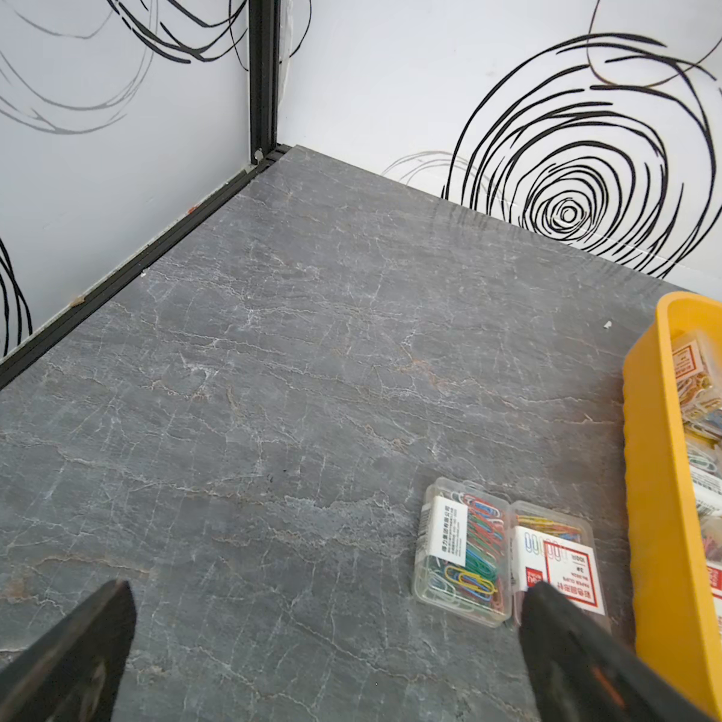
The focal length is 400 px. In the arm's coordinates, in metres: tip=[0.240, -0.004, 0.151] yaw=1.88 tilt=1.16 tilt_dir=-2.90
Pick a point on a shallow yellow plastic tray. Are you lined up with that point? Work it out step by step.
Shallow yellow plastic tray: pixel (686, 627)
Going straight down, the gripper lands at: (281, 662)
Offset right in the picture ≈ 0.186 m
Offset up in the picture ≈ 0.010 m
Picture right, in the arm's axes = (cos(yaw), sin(yaw)) = (cos(1.88), sin(1.88)) = (-0.304, 0.953)
Picture up, in the arm's axes = (-sin(yaw), cos(yaw)) = (-0.953, -0.304)
Move = offset right · picture right + offset up · picture up = 0.186 · (-0.304, 0.953) + 0.010 · (-0.953, -0.304) = (-0.066, 0.174) m
Goal = tip + move = (0.240, -0.004) + (-0.066, 0.174) = (0.174, 0.170) m
Distance to move = √((-0.066)² + 0.174²) = 0.186 m
Lined up (within 0.02 m)? 0.186 ≥ 0.02, so no
